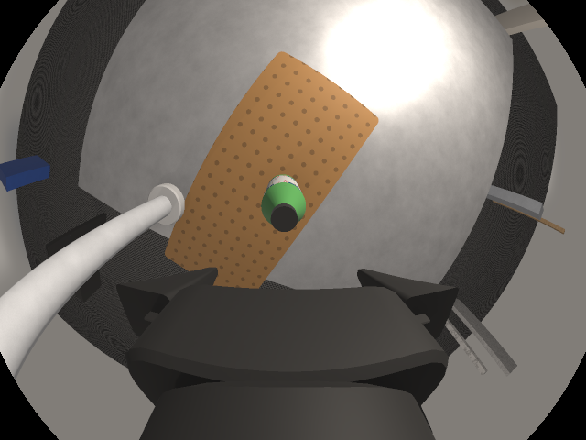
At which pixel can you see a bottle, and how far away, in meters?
(283,195), 0.244 meters

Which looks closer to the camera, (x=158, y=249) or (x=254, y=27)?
(x=254, y=27)

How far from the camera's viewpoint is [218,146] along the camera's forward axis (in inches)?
13.69

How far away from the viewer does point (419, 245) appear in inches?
17.79

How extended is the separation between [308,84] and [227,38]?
0.20m

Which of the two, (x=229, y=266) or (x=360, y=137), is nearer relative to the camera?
(x=360, y=137)

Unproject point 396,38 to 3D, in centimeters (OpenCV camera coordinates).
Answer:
(23.6, -41.6, 27.7)

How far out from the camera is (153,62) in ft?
0.88

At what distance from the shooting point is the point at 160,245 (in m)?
1.38

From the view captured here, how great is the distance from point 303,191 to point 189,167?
0.24 meters

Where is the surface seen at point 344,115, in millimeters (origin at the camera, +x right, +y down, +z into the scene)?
(100, -201, 342)

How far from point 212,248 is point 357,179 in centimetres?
34.4

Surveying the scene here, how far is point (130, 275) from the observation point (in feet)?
4.80

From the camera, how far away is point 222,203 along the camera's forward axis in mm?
386

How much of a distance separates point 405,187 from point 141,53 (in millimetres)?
700

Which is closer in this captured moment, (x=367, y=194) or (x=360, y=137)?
(x=360, y=137)

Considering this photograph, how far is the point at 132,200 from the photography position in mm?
368

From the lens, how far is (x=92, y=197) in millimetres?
1184
